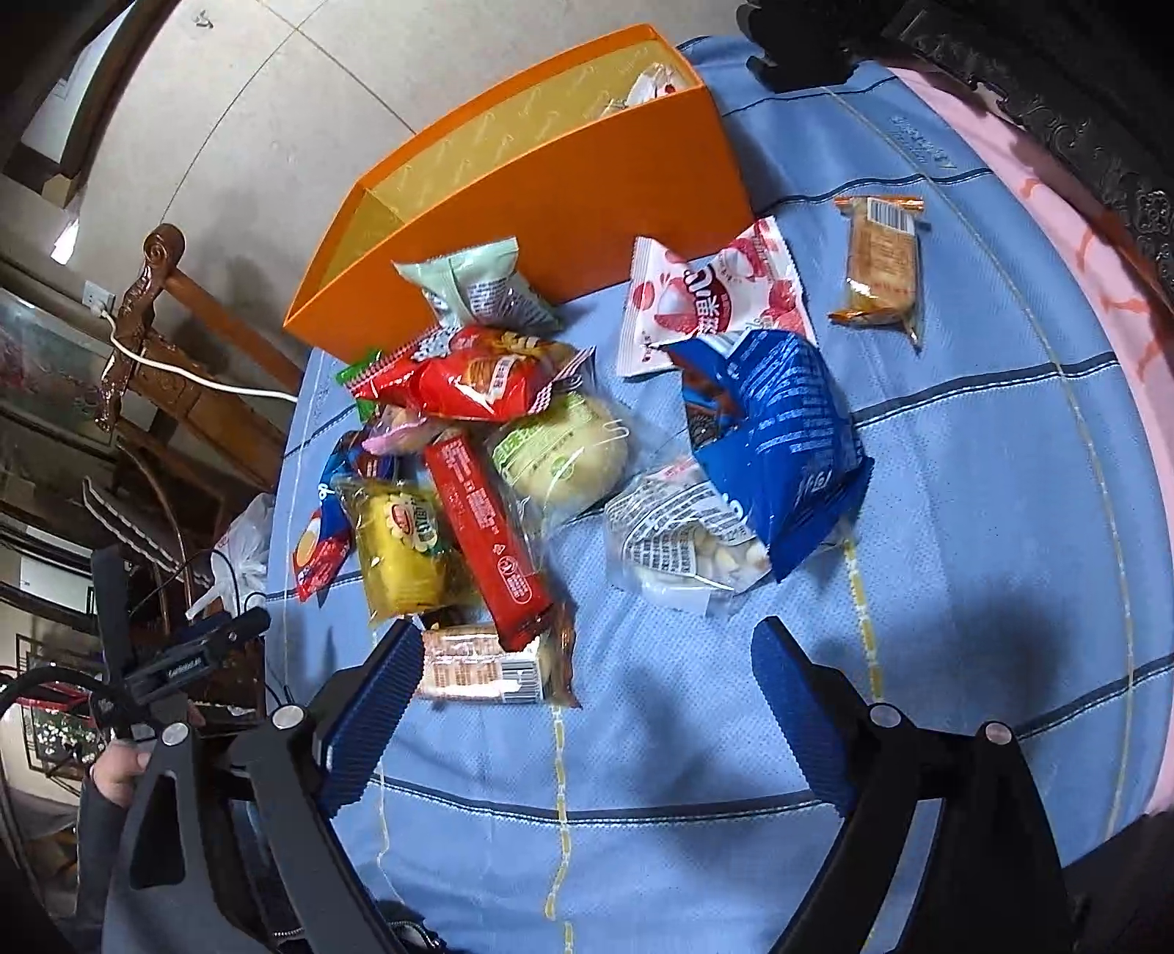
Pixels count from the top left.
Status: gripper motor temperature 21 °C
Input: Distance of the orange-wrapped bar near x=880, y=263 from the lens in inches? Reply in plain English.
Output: The orange-wrapped bar near x=880, y=263 sits about 6.8in away.
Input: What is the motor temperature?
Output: The gripper motor temperature is 21 °C.
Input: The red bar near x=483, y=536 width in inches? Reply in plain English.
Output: About 1.2in across.
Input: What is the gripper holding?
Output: The gripper's jaws are open and not holding anything.
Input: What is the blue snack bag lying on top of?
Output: It is partly on top of a clear plastic packet with pale contents.
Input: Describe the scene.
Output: Assorted packaged snacks are spread on a blue fabric surface with dark stripes, beside an open orange box. Two gripper jaws with blue pads reach in from the bottom. Wooden furniture and a tiled floor are visible in the background.
